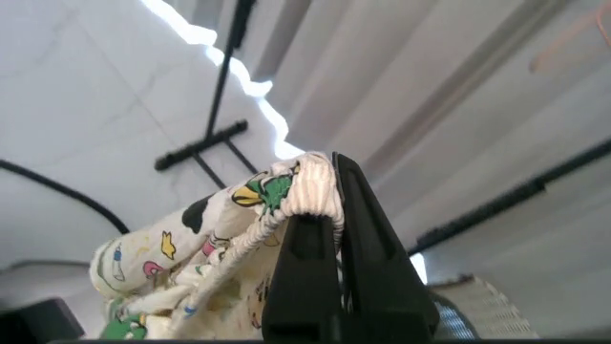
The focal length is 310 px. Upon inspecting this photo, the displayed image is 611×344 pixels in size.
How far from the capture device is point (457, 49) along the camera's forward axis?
31.30 inches

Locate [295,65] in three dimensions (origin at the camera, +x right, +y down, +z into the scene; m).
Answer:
(-0.027, -0.402, 1.164)

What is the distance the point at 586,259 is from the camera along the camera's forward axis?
792 millimetres

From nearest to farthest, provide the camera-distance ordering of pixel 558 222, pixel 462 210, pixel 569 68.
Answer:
pixel 569 68
pixel 558 222
pixel 462 210

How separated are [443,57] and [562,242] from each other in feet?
1.940

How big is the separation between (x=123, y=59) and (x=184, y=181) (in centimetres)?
56.3

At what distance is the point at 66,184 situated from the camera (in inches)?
34.73

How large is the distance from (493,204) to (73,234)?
102.5 centimetres

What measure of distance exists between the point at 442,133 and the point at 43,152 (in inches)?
46.42

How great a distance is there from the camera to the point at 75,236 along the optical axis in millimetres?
833

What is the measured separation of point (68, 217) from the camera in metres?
0.841

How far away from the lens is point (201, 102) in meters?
1.239

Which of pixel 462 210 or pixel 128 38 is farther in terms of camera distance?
pixel 128 38

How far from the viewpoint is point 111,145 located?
1.006 meters

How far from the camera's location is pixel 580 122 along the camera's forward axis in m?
0.691

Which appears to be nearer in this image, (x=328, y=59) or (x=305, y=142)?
(x=328, y=59)

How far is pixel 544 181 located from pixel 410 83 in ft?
1.628

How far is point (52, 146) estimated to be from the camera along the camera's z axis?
91.3 cm

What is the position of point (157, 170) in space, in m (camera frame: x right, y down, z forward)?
(-0.488, -0.003, 1.027)

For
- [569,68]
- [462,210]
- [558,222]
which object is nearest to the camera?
[569,68]

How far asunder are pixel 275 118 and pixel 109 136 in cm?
62.4

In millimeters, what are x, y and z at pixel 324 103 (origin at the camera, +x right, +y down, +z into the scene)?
(78, -248, 1127)
